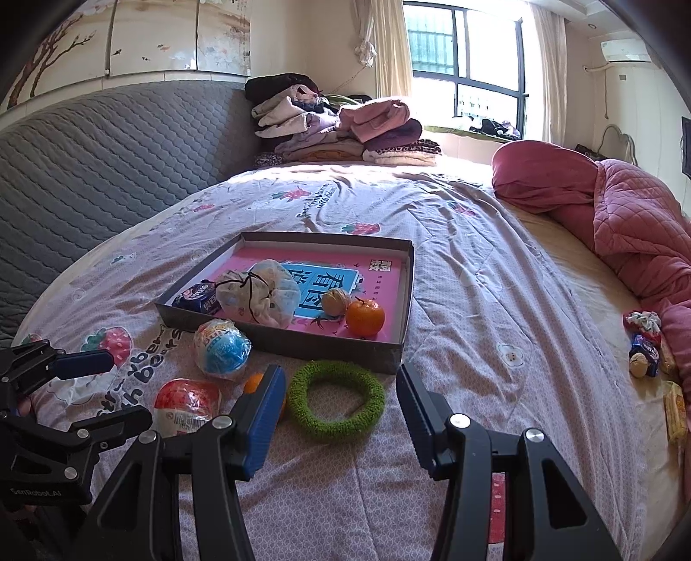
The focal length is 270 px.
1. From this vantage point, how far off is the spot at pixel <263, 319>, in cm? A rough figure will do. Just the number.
26
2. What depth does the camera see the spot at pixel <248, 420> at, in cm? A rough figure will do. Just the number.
8
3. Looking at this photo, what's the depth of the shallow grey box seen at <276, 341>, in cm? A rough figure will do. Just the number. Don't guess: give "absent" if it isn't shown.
24
